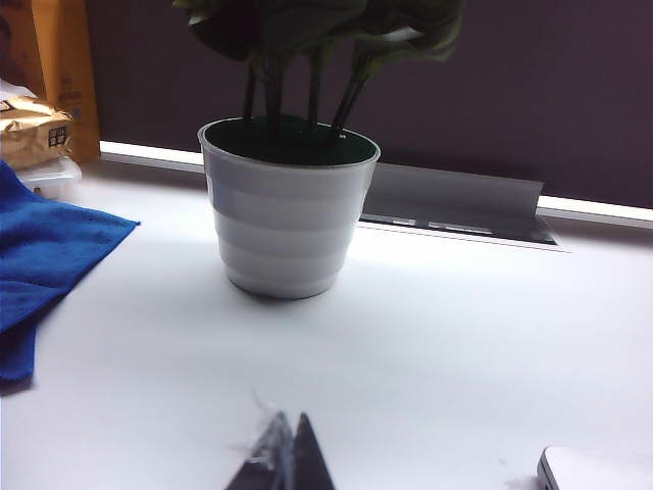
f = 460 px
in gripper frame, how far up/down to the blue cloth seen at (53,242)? Down: 5.4 inches
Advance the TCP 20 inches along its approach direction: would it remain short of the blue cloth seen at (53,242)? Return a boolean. False
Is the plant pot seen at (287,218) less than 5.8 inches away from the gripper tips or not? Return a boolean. False
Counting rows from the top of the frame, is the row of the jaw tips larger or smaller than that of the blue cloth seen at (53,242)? Larger
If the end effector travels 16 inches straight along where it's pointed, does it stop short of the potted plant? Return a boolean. False
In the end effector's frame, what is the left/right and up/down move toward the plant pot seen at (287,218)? Left: 1.2 inches, down: 3.1 inches
